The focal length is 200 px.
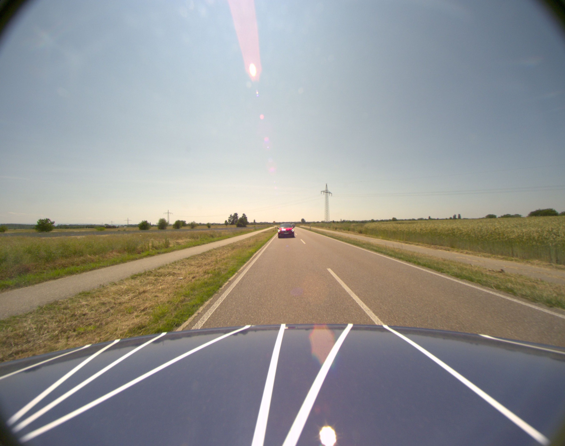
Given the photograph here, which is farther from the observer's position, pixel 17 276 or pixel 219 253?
pixel 219 253

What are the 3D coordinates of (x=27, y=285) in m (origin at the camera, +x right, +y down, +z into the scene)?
(-8.17, 1.92, 6.33)

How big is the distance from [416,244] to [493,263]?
6991 millimetres

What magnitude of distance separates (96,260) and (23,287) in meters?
3.51

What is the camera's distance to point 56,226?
253 ft

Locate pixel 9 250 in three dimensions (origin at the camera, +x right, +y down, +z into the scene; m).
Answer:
(-10.15, 0.94, 7.36)

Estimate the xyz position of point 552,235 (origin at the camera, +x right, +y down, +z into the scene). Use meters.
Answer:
(11.72, 0.45, 8.66)

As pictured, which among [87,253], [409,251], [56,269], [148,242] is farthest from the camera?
[148,242]

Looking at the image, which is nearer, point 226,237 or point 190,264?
point 190,264

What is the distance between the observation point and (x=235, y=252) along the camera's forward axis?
13232 mm

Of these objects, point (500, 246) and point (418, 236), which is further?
point (418, 236)

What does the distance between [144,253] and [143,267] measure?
4145 mm

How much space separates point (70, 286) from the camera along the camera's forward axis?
6407 millimetres

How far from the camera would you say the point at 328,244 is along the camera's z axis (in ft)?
48.2

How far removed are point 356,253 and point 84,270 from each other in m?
12.1

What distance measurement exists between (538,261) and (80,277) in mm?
19267

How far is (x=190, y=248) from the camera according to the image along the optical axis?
16.5 meters

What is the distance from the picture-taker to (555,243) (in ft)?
27.8

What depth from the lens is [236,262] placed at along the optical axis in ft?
28.6

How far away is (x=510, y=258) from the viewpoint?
9.82 m

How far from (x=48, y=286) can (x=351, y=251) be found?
12464 millimetres

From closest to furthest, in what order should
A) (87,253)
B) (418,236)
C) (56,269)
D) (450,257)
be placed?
1. (56,269)
2. (87,253)
3. (450,257)
4. (418,236)

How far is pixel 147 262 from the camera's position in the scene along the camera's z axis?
10.4 m
